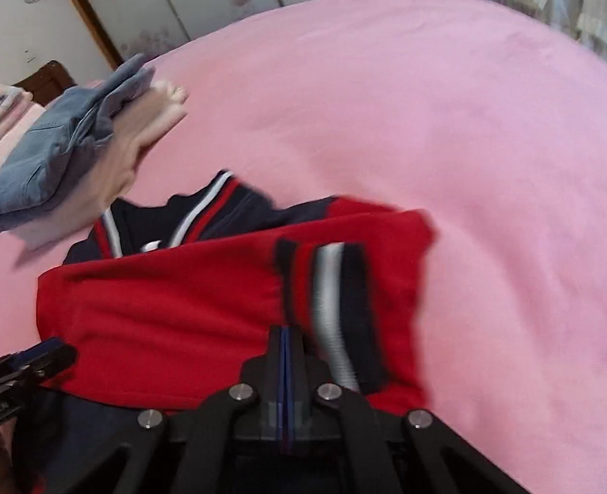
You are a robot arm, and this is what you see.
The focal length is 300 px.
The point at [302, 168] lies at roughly 0.209 m from the camera.
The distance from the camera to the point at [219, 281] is 0.148 m.
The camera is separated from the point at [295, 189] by 0.197 m.
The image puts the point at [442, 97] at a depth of 0.220 m.
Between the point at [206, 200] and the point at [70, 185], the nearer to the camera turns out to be the point at [206, 200].
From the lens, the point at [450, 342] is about 0.112 m away.
